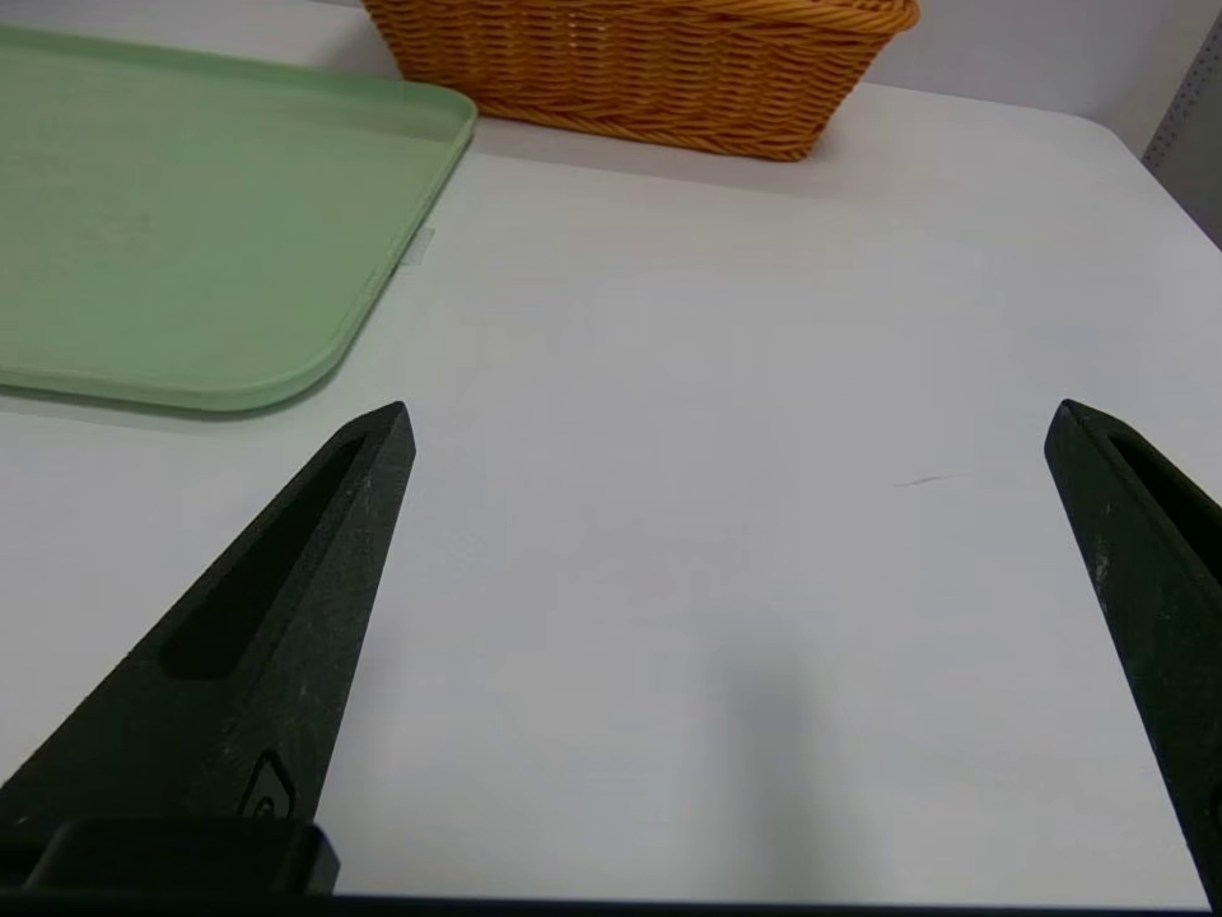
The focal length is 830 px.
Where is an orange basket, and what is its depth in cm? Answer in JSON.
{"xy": [708, 74], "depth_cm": 40.8}
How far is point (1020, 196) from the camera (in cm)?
45.5
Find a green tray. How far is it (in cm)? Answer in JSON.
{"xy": [131, 212], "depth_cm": 32.6}
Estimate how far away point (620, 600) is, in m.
0.223
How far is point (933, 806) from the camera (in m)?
0.191
